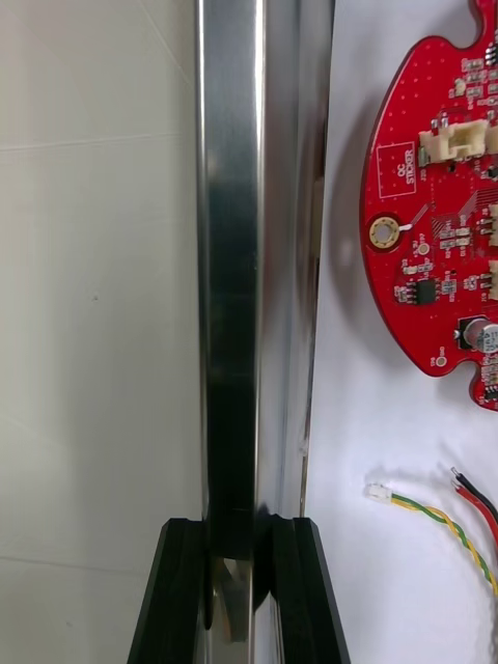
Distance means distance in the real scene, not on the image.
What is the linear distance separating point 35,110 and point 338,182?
7.3 centimetres

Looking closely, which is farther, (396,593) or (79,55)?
(396,593)

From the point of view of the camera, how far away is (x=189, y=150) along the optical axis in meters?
0.094

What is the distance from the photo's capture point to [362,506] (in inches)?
4.52

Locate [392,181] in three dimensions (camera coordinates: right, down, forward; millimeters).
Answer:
(30, -30, 81)

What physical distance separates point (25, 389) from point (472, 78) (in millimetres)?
130

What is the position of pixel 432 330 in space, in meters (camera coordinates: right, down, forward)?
(0.042, 0.000, 0.089)

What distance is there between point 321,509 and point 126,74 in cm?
12.2

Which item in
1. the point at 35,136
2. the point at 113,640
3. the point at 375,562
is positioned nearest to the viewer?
the point at 35,136

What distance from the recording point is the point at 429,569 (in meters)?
0.119

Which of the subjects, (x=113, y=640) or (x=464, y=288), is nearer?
(x=464, y=288)

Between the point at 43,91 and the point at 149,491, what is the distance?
0.109 metres

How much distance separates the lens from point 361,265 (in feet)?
0.318

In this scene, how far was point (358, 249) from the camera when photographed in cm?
9.6

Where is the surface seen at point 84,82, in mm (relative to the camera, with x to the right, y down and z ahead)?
(-35, -57, 92)

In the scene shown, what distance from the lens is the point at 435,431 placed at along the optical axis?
4.19 inches

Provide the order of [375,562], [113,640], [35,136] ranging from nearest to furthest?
[35,136], [375,562], [113,640]

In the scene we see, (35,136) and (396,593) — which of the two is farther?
(396,593)

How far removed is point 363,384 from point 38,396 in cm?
9.1

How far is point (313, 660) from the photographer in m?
0.065

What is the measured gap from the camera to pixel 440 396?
0.340 feet

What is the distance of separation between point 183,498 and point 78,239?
0.079m

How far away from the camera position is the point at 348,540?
119mm
